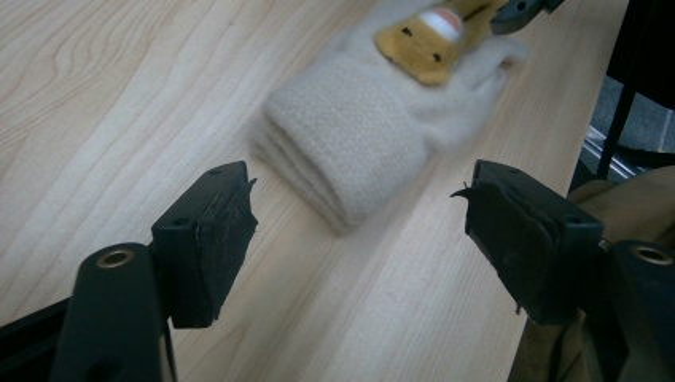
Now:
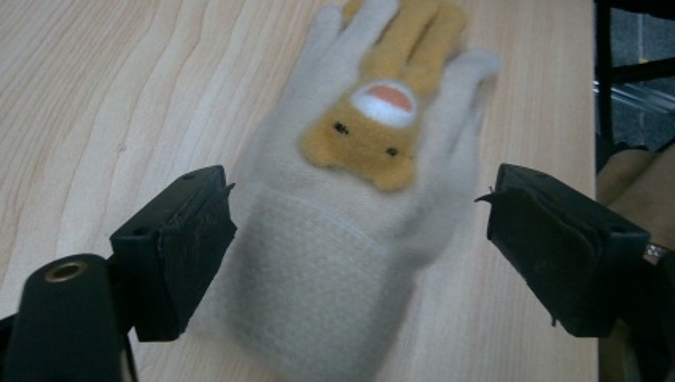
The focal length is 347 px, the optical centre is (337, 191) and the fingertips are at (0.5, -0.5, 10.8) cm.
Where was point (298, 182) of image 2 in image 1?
[368, 58]
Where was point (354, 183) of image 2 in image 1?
[404, 73]
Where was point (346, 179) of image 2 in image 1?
[399, 69]
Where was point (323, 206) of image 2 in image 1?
[381, 78]
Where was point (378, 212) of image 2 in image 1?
[415, 96]
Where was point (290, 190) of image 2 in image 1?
[362, 61]
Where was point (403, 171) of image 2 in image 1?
[440, 75]
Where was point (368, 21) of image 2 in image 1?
out of view
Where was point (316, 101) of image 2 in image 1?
[392, 14]
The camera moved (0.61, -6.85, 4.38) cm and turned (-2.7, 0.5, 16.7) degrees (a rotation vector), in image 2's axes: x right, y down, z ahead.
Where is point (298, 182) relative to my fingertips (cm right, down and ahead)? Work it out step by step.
Same point in image 1: (368, 58)
Lens distortion: small
With the camera's turn undone = (368, 58) rotated by (2.7, -0.5, -16.7) degrees = (323, 36)
Parallax in y = 36 − 182 = -146 px
Pixels from centre = 36 − 191 = -155 px
Depth = (focal length × move down − pixels from centre × move ahead) ÷ parallax = (347 × (-6.85) − (-155) × 4.38) ÷ (-146) = (-2376.95 − (-678.9)) ÷ (-146) = -1698.05 ÷ (-146) = 11.6 cm
Right of the camera = (x − centre x) × depth ÷ focal length = (298 − 337) × 11.6 ÷ 347 = -1.3 cm
Down from the camera = (y − centre y) × depth ÷ focal length = (182 − 191) × 11.6 ÷ 347 = -0.3 cm
Offset = (right, down, depth) − fingertips = (-1.3, -0.3, 11.6) − (0.5, -0.5, 10.8) = (-1.8, 0.2, 0.8) cm
Between the fingers? maybe
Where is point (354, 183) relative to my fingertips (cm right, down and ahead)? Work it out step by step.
Same point in image 1: (404, 73)
Lens distortion: small
With the camera's turn undone = (404, 73) rotated by (2.7, -0.5, -16.7) degrees = (362, 41)
Parallax in y = 41 − 183 = -142 px
Pixels from centre = 41 − 191 = -150 px
Depth = (focal length × move down − pixels from centre × move ahead) ÷ parallax = (347 × (-6.85) − (-150) × 4.38) ÷ (-142) = (-2376.95 − (-657)) ÷ (-142) = -1719.95 ÷ (-142) = 12.1 cm
Right of the camera = (x − centre x) × depth ÷ focal length = (354 − 337) × 12.1 ÷ 347 = 0.6 cm
Down from the camera = (y − centre y) × depth ÷ focal length = (183 − 191) × 12.1 ÷ 347 = -0.3 cm
Offset = (right, down, depth) − fingertips = (0.6, -0.3, 12.1) − (0.5, -0.5, 10.8) = (0.1, 0.2, 1.3) cm
Between the fingers? maybe
